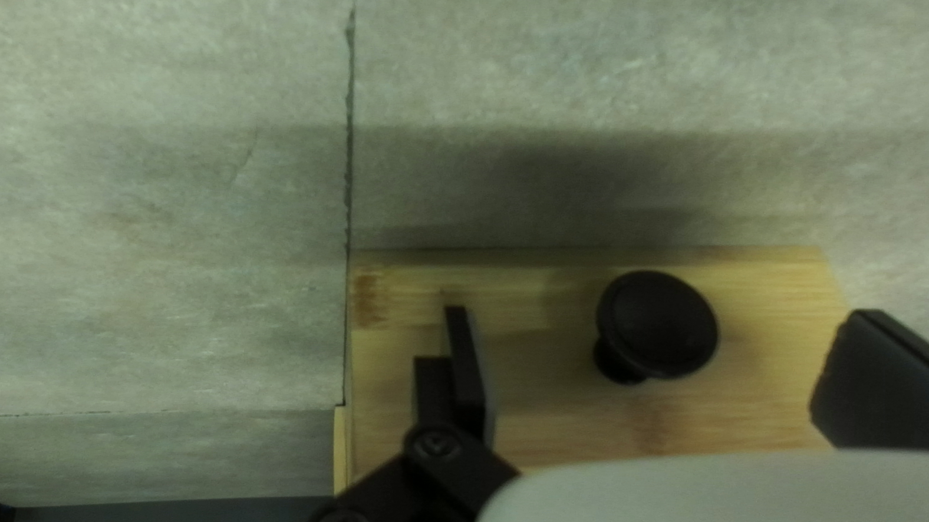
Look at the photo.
Does a 2 inches opening suffice to grasp the round black knob at pixel x=658, y=326 across its width? Write 1 for yes and 0 for no.

1

